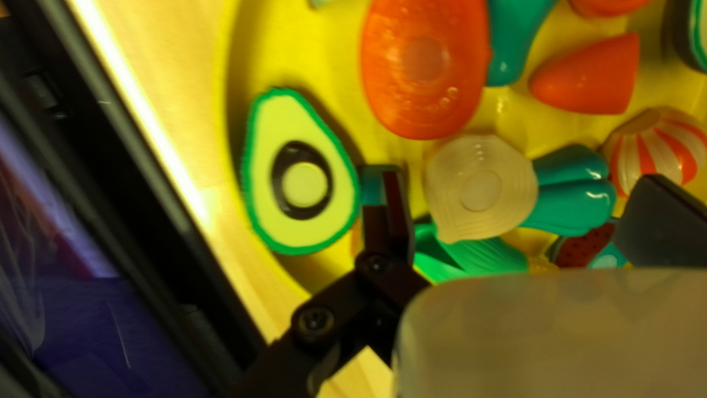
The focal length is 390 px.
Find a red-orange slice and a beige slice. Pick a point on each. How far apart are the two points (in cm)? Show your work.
Red-orange slice: pixel (423, 66), depth ≈ 14.0 cm
Beige slice: pixel (483, 185), depth ≈ 16.7 cm
Gap in the image plane ≈ 5.2 cm
Depth gap = 16.7 − 14.0 = 2.7 cm
Straight-line distance = √(gap in the image plane² + depth gap²) = √(5.2² + 2.7²) = 5.9 cm
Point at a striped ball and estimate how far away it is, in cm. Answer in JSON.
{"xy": [652, 152], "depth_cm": 18.5}
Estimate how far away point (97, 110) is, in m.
0.157
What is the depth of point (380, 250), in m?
0.108
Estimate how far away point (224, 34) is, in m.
0.131
